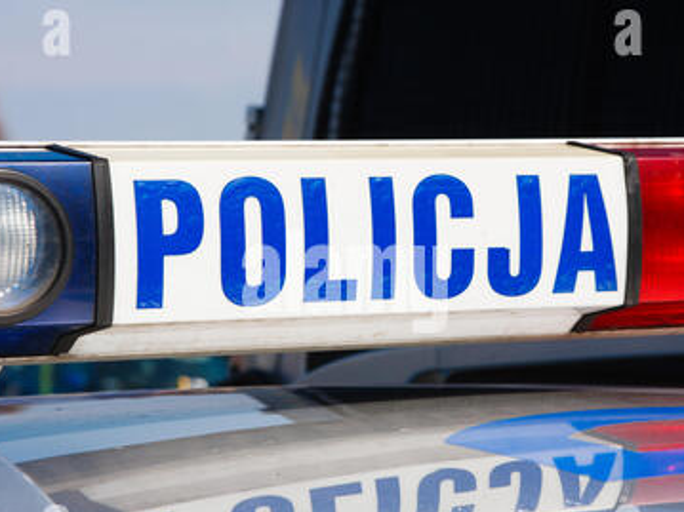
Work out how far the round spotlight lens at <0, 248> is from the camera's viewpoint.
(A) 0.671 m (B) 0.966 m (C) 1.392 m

C

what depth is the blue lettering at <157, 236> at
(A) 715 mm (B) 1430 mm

B

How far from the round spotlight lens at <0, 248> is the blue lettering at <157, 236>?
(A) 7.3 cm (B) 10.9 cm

B

